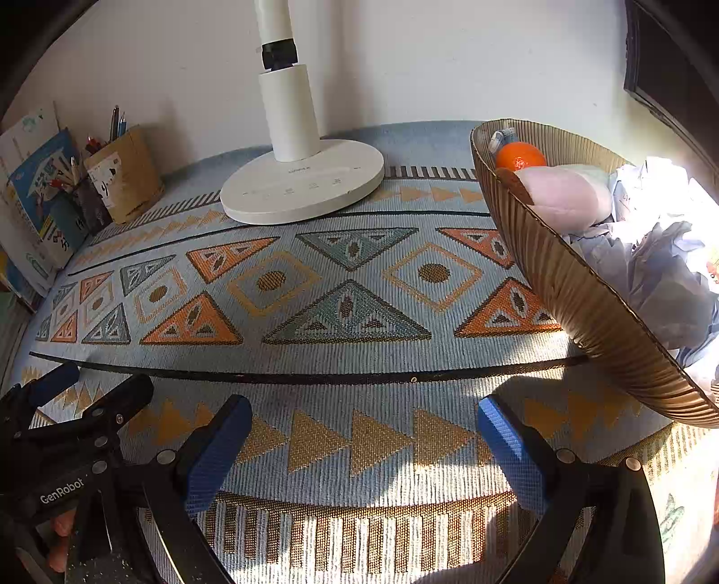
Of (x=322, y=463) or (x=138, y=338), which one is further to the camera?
(x=138, y=338)

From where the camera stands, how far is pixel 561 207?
3.35 inches

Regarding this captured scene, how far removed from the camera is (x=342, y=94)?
242mm

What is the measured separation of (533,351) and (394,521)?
0.106 m

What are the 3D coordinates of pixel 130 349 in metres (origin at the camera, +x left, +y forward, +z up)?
(0.162, 0.142, -0.022)

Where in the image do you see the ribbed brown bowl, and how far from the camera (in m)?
(584,310), 0.069 m

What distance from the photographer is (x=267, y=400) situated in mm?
121

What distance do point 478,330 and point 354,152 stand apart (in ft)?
0.689

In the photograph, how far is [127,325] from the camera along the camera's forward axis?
0.508 feet

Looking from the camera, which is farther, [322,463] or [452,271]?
[452,271]

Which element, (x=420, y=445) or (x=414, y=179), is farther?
(x=414, y=179)

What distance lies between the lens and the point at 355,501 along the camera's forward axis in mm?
93

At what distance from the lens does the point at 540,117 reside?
233 mm

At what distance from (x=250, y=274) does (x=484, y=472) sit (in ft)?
0.569

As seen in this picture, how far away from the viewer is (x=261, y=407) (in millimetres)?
119

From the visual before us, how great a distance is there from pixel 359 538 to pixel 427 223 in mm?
193

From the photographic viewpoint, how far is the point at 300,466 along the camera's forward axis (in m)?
0.102

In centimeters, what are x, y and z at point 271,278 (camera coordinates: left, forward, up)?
(5.7, 16.7, 2.4)
